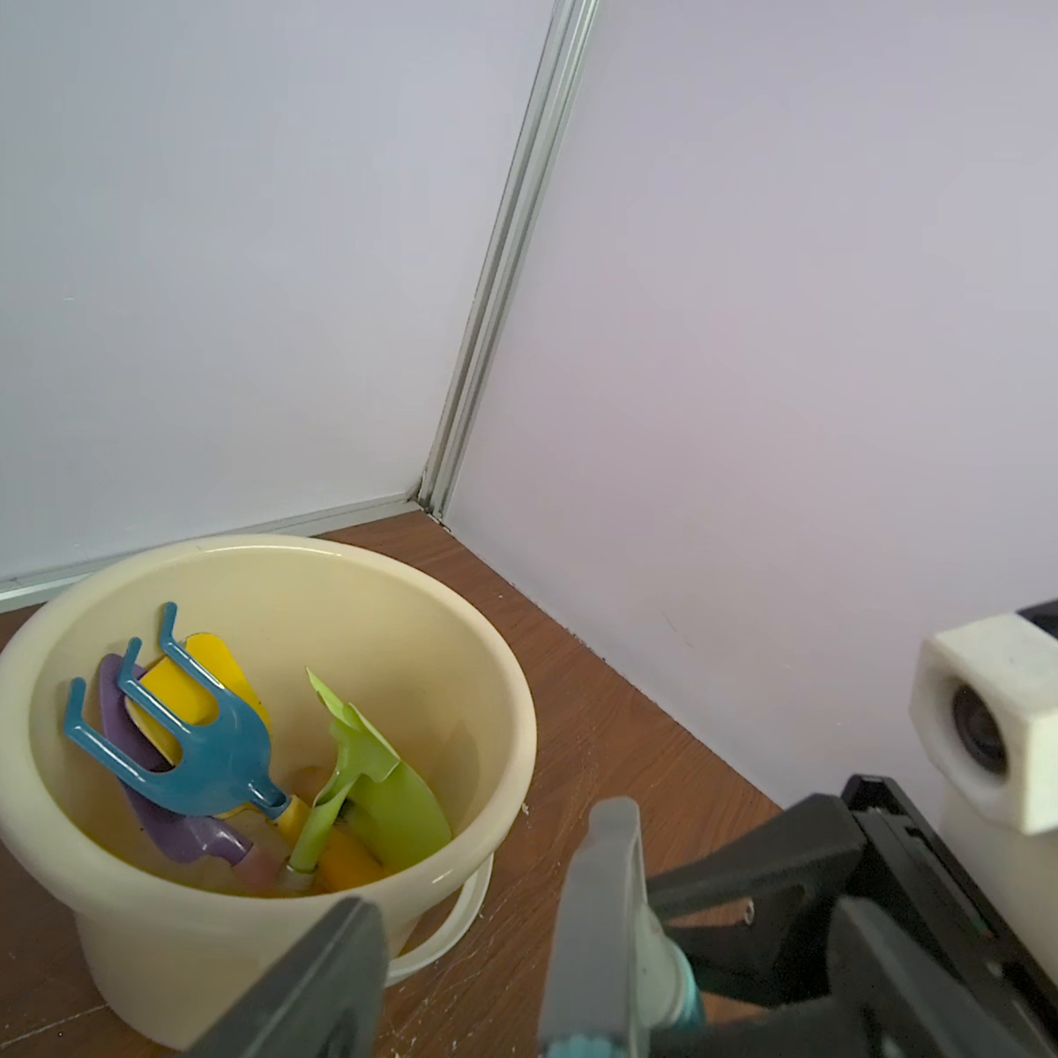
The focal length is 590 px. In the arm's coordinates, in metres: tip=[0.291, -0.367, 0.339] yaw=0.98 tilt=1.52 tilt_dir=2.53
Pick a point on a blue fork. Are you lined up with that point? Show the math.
Blue fork: pixel (219, 777)
Where the gripper would land, going straight down: (576, 942)
Gap right in the picture ≈ -0.122 m
Gap up in the picture ≈ 0.154 m
Picture right, in the arm's axes = (cos(yaw), sin(yaw)) = (cos(0.98), sin(0.98)) = (0.557, 0.830)
Picture up, in the arm's axes = (-sin(yaw), cos(yaw)) = (-0.830, 0.557)
Move = gap right × picture right + gap up × picture up = -0.122 × (0.557, 0.830) + 0.154 × (-0.830, 0.557) = (-0.196, -0.015) m
Goal = tip + move = (0.291, -0.367) + (-0.196, -0.015) = (0.095, -0.382) m
Distance to move = √((-0.196)² + (-0.015)²) = 0.197 m
Lined up (within 0.02 m)? 0.197 ≥ 0.02, so no
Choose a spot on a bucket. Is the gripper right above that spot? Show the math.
Bucket: pixel (319, 604)
Where the gripper would land, going straight down: (576, 942)
Gap right in the picture ≈ -0.115 m
Gap up in the picture ≈ 0.242 m
Picture right, in the arm's axes = (cos(yaw), sin(yaw)) = (cos(0.98), sin(0.98)) = (0.557, 0.830)
Picture up, in the arm's axes = (-sin(yaw), cos(yaw)) = (-0.830, 0.557)
Move = gap right × picture right + gap up × picture up = -0.115 × (0.557, 0.830) + 0.242 × (-0.830, 0.557) = (-0.265, 0.039) m
Goal = tip + move = (0.291, -0.367) + (-0.265, 0.039) = (0.026, -0.328) m
Distance to move = √((-0.265)² + 0.039²) = 0.268 m
Lined up (within 0.02 m)? 0.268 ≥ 0.02, so no
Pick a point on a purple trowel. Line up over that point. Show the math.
Purple trowel: pixel (183, 835)
Where the gripper would land, going straight down: (576, 942)
Gap right in the picture ≈ -0.127 m
Gap up in the picture ≈ 0.132 m
Picture right, in the arm's axes = (cos(yaw), sin(yaw)) = (cos(0.98), sin(0.98)) = (0.557, 0.830)
Picture up, in the arm's axes = (-sin(yaw), cos(yaw)) = (-0.830, 0.557)
Move = gap right × picture right + gap up × picture up = -0.127 × (0.557, 0.830) + 0.132 × (-0.830, 0.557) = (-0.180, -0.032) m
Goal = tip + move = (0.291, -0.367) + (-0.180, -0.032) = (0.111, -0.399) m
Distance to move = √((-0.180)² + (-0.032)²) = 0.183 m
Lined up before the move (within 0.02 m)? 0.183 ≥ 0.02, so no
